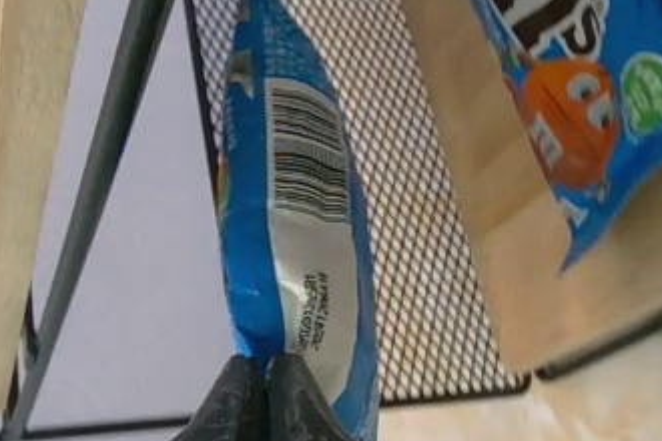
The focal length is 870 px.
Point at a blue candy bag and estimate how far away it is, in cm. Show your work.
Position in the image: (289, 193)
Endpoints: (220, 215), (363, 200)
Size in the image = √((363 - 220)² + (215 - 200)²) = 144 px
Real size ≈ 2.7 cm
Depth = focal length × real size / size in the image = 870 × 2.7 / 144 = 16.3 cm
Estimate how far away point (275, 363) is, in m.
0.136
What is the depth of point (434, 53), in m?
0.286
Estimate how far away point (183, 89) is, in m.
0.264
